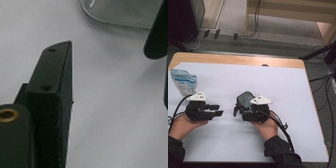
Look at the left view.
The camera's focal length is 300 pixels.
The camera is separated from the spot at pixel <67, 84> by 94 mm.
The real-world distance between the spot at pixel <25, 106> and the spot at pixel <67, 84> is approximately 16 mm.
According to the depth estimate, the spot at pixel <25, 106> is 84 mm from the camera.
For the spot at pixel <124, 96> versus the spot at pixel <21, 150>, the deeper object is the spot at pixel <124, 96>.
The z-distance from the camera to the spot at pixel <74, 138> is 158 mm.
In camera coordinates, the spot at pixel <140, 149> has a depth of 165 mm.
